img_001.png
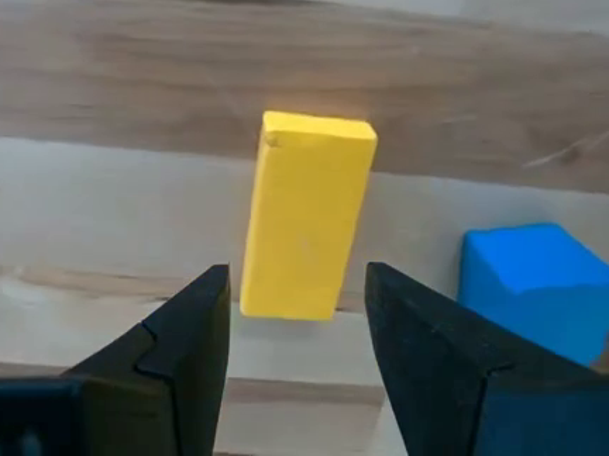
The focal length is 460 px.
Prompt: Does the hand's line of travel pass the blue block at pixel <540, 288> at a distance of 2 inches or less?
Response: No

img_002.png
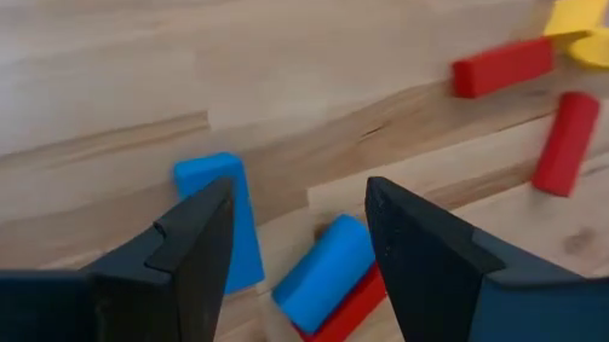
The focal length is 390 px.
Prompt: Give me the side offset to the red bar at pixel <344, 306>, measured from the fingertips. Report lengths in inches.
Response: 1.2 to the right

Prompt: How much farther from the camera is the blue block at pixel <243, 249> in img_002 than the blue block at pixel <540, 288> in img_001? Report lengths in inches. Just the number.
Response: 2.9

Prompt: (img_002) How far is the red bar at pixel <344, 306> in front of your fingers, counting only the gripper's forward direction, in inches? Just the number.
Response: 2.8

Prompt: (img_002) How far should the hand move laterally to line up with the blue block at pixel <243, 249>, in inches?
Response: 0.9 to the left

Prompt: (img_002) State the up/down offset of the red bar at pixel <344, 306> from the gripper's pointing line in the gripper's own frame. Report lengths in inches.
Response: 4.3 down

